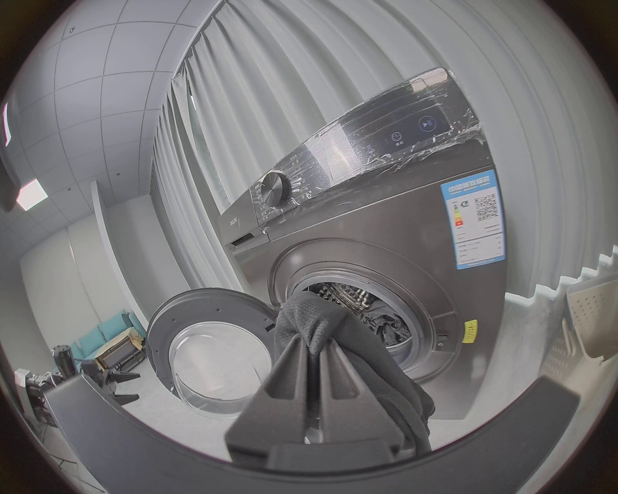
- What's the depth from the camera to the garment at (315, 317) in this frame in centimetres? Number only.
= 8.6
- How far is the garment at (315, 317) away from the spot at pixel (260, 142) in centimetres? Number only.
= 115.7
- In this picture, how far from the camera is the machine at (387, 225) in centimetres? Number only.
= 21.0
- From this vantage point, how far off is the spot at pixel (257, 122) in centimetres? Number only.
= 91.1
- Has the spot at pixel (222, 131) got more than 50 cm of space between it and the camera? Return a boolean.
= true
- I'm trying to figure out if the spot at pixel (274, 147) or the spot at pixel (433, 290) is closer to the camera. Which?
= spot at pixel (433, 290)
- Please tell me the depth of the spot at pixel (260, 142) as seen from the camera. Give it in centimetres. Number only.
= 94.4
